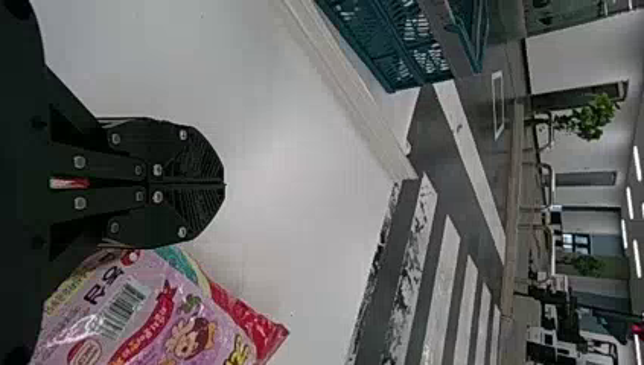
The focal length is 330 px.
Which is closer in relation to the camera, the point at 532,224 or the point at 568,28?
the point at 532,224

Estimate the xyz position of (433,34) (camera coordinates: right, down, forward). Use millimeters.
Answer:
(153, -204, 449)

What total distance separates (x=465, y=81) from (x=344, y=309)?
415.2 centimetres

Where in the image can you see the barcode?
[124, 309]

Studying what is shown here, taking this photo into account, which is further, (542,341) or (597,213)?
(597,213)

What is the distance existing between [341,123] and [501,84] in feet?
22.102

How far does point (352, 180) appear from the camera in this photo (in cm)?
50.8

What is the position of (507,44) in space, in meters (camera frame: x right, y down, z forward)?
(3.951, -2.935, 6.913)

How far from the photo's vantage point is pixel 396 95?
0.631m

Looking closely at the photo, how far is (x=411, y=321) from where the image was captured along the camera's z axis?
2.528 m

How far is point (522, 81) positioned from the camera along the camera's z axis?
8.420 m

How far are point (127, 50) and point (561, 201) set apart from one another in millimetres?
15647

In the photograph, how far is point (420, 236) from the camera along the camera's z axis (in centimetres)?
272.5

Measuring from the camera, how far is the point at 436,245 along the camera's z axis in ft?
9.887

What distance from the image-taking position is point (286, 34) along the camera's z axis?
399 mm

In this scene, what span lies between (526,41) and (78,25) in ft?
32.923

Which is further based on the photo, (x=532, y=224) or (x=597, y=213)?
(x=597, y=213)

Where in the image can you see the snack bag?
(159, 312)

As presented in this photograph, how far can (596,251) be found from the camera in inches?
461.98
